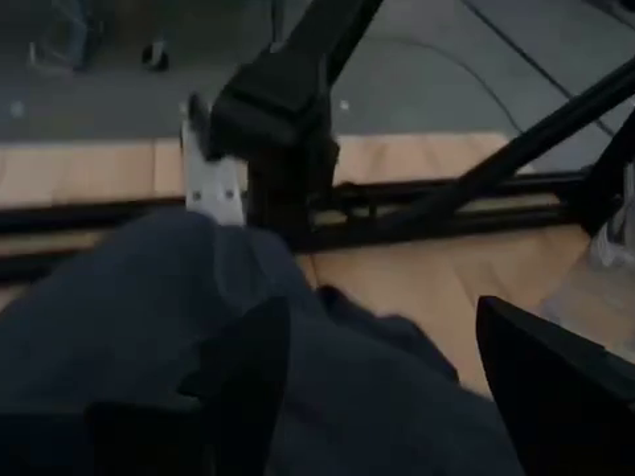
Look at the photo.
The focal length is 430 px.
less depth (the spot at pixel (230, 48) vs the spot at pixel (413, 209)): The spot at pixel (413, 209)
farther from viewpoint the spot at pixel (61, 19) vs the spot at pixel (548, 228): The spot at pixel (61, 19)
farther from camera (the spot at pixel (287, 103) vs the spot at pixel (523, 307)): The spot at pixel (523, 307)
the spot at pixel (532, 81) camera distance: 254.4 cm
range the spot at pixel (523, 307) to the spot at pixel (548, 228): 12.8 cm
